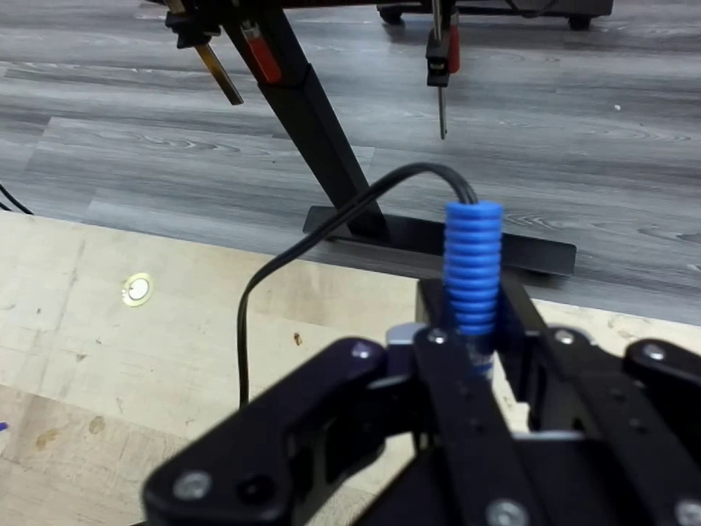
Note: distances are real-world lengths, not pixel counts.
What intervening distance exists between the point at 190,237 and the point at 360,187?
0.68m

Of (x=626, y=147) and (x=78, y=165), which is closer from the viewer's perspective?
(x=626, y=147)

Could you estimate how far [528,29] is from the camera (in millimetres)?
1563

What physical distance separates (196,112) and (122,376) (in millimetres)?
1521

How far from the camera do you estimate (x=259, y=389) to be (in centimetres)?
35.8

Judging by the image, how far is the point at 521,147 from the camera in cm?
141.3

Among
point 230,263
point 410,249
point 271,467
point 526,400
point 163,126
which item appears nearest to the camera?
point 271,467

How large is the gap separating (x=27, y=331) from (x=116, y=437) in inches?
4.89

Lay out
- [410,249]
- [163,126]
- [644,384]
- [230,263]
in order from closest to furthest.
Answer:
[644,384] < [230,263] < [410,249] < [163,126]

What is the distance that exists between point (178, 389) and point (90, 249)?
150 mm

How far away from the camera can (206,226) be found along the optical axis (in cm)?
157.7

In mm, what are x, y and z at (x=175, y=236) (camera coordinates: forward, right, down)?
(1593, -510, -78)

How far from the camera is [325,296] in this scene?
14.62 inches

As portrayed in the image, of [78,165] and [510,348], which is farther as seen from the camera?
[78,165]

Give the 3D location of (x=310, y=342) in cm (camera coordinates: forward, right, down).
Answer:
(36.2, -2.6, 5.3)

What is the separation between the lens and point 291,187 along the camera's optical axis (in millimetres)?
1551

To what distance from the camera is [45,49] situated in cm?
208.4

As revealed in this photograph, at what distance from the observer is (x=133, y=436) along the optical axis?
370mm

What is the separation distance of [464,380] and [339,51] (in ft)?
5.76

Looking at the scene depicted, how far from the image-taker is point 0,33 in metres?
2.19

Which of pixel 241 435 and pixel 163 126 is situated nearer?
pixel 241 435

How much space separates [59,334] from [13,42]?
7.353ft

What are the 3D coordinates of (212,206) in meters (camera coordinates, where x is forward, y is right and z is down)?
(1.600, -0.406, -0.167)
